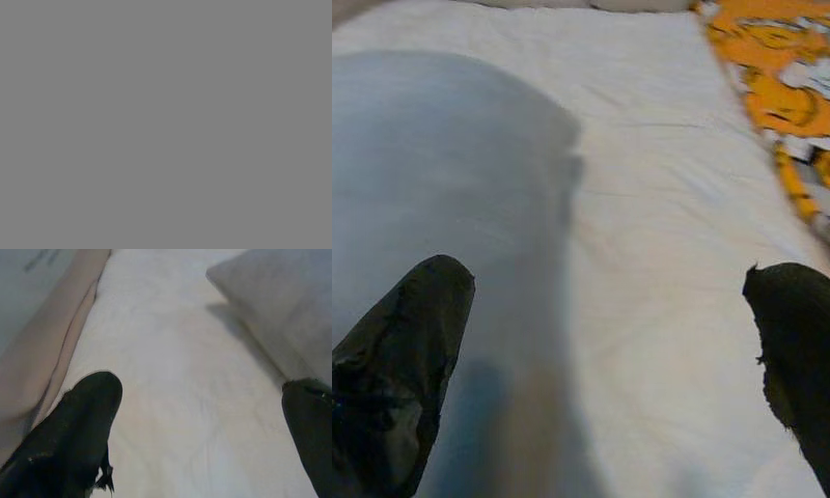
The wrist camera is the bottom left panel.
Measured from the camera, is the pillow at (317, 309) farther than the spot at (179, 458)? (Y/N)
N
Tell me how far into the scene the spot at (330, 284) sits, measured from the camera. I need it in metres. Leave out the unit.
0.240
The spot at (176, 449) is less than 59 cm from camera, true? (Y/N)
Y
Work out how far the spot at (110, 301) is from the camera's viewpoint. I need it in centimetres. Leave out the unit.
54.4
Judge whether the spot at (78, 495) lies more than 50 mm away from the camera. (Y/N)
Y
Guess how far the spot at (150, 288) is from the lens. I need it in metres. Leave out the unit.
0.554
